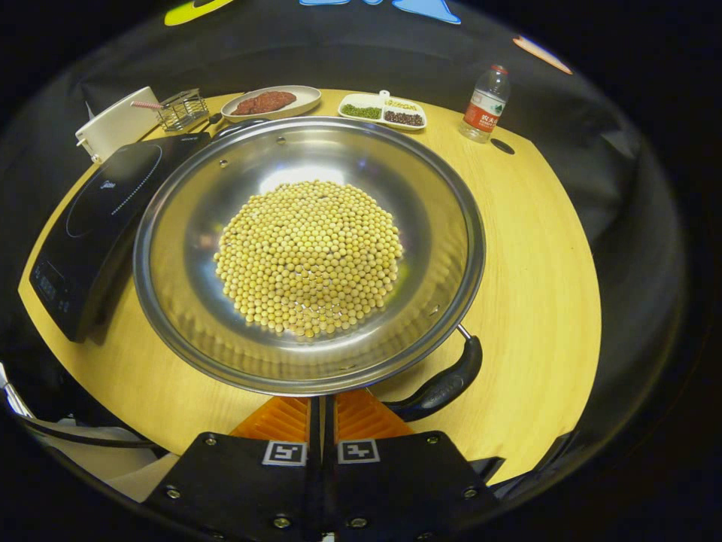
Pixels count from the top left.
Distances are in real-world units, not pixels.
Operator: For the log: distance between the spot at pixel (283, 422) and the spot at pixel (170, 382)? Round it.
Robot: It's about 16 cm.
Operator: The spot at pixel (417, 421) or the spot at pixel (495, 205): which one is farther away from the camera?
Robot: That would be the spot at pixel (495, 205).
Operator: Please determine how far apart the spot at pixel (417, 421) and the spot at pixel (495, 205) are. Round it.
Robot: Estimated: 31 cm.
